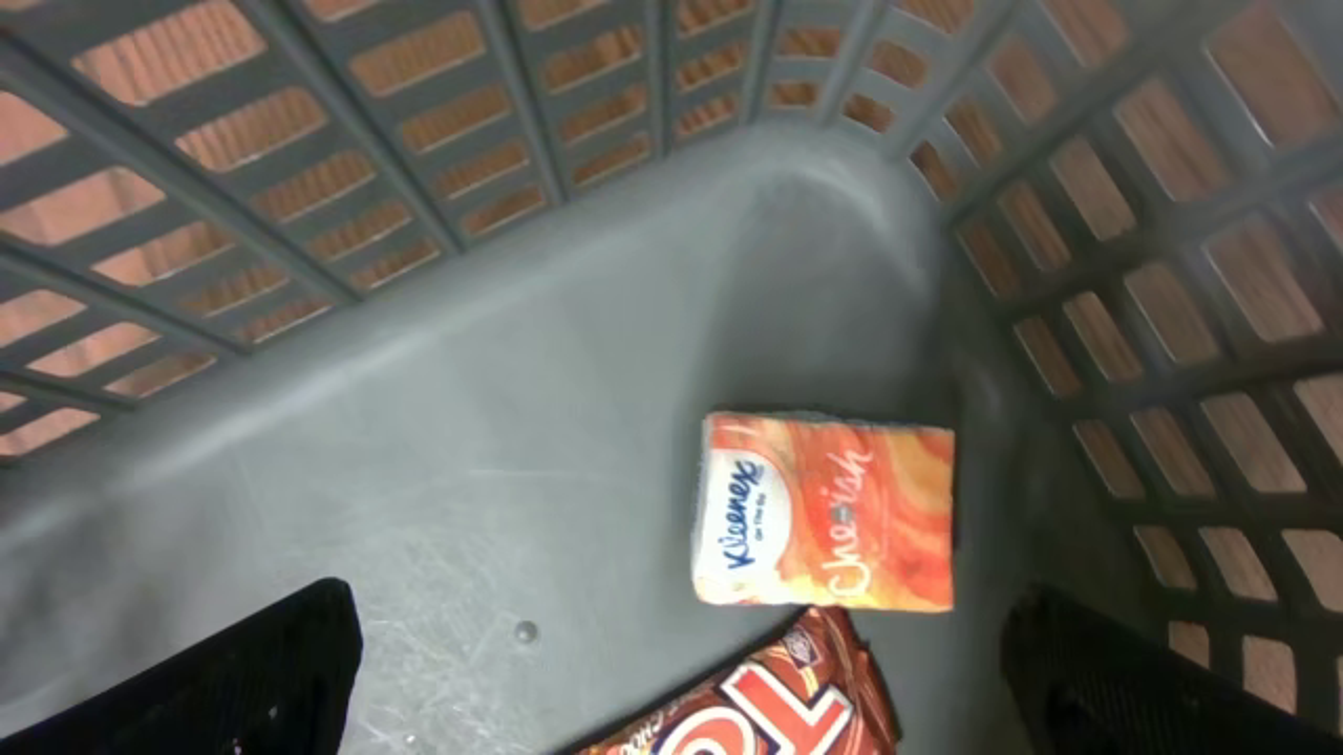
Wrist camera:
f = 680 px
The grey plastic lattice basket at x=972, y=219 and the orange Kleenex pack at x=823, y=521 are 0.10 m apart.
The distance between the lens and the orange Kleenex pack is 0.19 m.
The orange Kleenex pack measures 0.07 m across.
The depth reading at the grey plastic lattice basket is 0.21 m.
